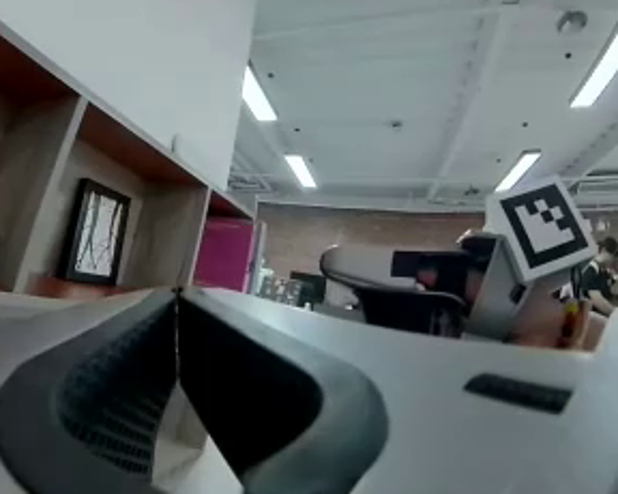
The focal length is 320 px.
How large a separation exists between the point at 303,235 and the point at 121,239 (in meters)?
5.439

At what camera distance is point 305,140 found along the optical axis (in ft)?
13.737

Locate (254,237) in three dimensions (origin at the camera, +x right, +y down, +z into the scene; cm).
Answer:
(-11.2, -1.8, 69.9)

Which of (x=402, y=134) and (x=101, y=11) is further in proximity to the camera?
(x=402, y=134)

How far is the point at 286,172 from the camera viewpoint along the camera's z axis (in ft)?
17.113

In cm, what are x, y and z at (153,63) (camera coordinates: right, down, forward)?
(-27.6, -33.9, 49.0)

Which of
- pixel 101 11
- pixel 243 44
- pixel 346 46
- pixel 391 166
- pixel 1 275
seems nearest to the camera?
pixel 1 275

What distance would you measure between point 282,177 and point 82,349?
5403 millimetres

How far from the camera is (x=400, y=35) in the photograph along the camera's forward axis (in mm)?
2230

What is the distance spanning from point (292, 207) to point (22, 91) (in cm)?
581.4

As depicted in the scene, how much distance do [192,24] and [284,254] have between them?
206.76 inches

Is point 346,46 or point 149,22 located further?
point 346,46

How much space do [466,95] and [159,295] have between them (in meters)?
3.598

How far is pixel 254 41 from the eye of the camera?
227.4cm

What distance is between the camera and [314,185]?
16.479 ft

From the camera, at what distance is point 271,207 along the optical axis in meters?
5.970

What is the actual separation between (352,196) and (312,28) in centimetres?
378.5

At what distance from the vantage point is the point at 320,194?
18.874ft

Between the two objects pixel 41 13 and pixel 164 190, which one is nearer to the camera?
pixel 41 13

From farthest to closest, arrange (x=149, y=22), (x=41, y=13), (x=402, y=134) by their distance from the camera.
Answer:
(x=402, y=134) → (x=149, y=22) → (x=41, y=13)

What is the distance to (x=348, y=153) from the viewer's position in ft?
14.960

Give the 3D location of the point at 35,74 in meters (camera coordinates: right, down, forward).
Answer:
(-0.240, -0.146, 0.191)

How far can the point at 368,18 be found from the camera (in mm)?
2046
